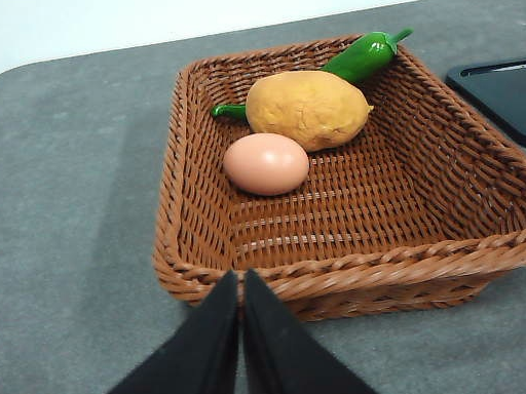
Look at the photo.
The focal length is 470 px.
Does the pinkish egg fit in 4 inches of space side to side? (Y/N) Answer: Y.
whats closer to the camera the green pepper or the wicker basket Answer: The wicker basket.
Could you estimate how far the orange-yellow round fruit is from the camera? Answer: 13.2 inches.
